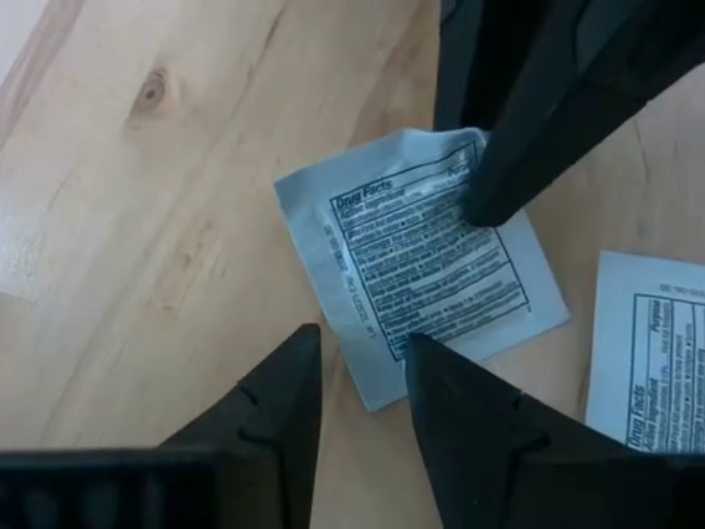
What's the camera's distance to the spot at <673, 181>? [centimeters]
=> Roughly 12.4 cm
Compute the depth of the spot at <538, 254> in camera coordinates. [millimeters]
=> Roughly 111 mm
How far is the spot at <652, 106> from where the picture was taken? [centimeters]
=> Roughly 13.0 cm
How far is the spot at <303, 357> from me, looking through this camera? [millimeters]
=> Roughly 90 mm
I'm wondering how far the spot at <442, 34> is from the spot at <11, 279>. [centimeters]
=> Roughly 12.2 cm
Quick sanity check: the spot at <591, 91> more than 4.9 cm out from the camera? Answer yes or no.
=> Yes
